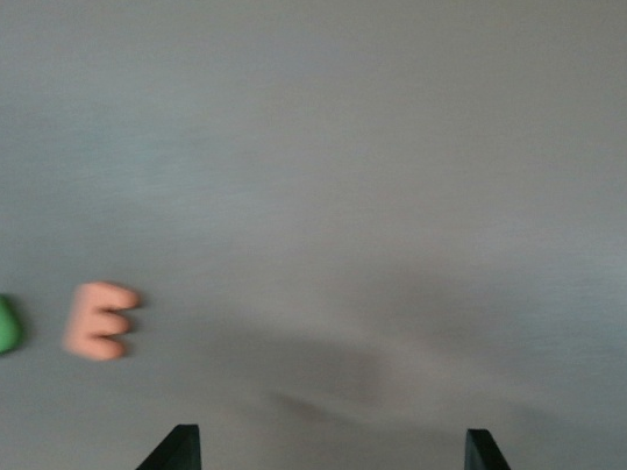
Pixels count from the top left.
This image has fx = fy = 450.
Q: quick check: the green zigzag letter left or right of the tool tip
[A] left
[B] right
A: [A]
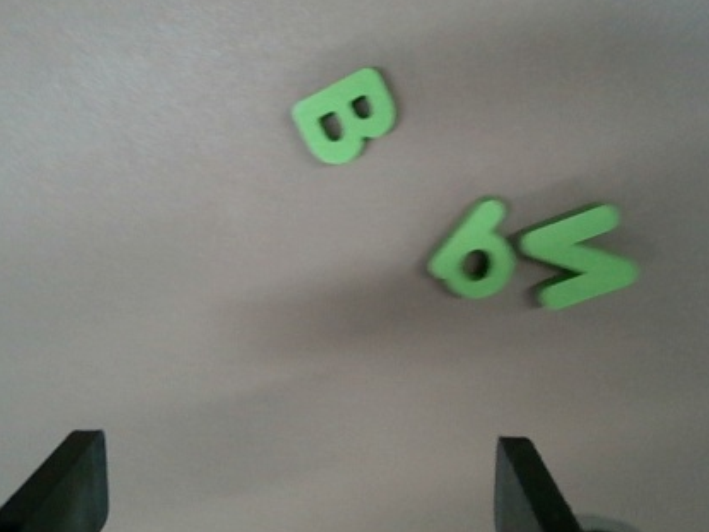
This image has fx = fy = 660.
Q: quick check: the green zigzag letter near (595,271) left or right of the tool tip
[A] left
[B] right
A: [B]
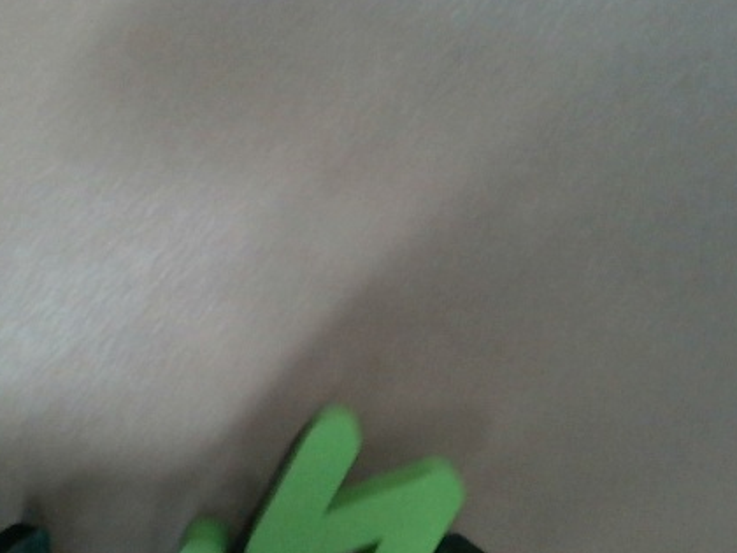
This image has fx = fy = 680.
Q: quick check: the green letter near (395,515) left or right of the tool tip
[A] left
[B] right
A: [B]
